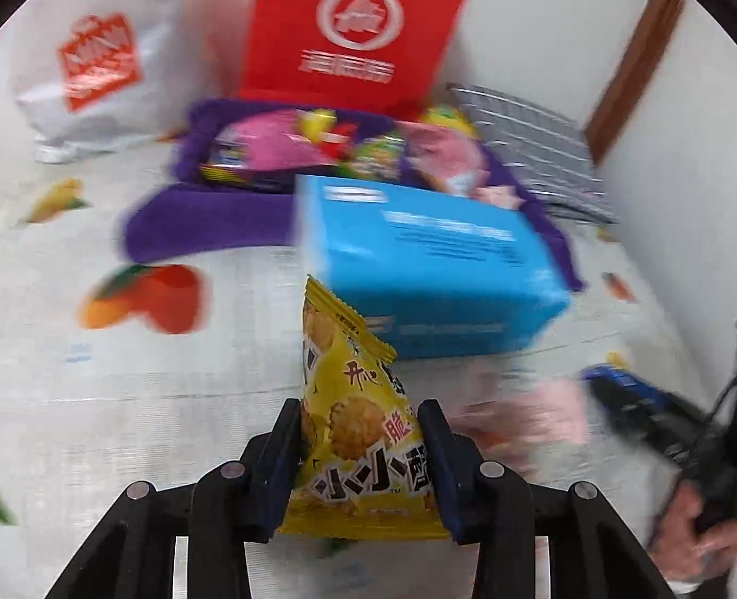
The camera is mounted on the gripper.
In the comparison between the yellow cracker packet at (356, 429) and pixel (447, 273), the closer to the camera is the yellow cracker packet at (356, 429).
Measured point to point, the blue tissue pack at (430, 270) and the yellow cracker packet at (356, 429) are 3.3 inches apart.
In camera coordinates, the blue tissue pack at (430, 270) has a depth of 5.6 inches.
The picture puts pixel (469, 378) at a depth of 7.1 inches.
